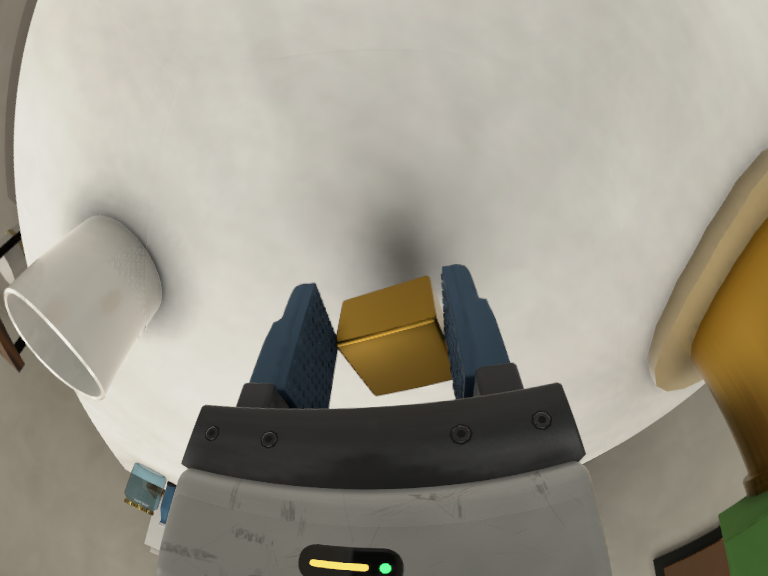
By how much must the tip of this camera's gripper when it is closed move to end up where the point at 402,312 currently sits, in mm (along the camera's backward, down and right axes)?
(-2, 2, 8)

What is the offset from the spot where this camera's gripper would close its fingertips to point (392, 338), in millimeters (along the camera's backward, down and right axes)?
(0, 13, 3)

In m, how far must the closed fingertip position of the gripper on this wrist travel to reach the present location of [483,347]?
0.058

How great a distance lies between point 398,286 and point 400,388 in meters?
0.054

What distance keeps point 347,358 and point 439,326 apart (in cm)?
4.6

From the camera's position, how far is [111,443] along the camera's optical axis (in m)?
0.628

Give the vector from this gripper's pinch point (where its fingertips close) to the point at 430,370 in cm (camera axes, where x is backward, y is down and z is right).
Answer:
(-1.4, 3.2, 2.3)

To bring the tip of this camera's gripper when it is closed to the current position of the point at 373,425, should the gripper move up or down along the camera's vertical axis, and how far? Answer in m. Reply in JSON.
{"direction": "down", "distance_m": 0.021}

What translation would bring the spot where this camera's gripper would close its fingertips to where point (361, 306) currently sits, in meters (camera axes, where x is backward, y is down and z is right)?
(-0.017, 0.000, -0.011)

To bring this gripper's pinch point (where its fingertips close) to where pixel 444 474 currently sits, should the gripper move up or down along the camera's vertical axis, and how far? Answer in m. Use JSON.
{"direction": "down", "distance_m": 0.027}

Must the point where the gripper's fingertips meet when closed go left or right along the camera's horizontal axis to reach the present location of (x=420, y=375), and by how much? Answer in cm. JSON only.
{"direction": "right", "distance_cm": 1.8}

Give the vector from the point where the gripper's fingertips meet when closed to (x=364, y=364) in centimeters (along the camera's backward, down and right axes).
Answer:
(-1.1, 2.8, -1.0)

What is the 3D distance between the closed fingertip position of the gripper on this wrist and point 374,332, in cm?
1.1

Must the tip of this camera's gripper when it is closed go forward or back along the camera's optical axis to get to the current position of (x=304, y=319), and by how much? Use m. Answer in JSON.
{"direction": "back", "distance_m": 0.025}

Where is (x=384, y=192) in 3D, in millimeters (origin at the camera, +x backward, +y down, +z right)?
(-162, -53, 0)

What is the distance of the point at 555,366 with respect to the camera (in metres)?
0.259

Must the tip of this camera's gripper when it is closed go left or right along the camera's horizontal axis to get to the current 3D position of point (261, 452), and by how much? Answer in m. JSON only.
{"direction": "left", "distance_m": 0.028}

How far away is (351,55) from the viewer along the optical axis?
0.382 ft

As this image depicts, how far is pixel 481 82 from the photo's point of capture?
12.2 cm

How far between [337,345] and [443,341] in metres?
0.048
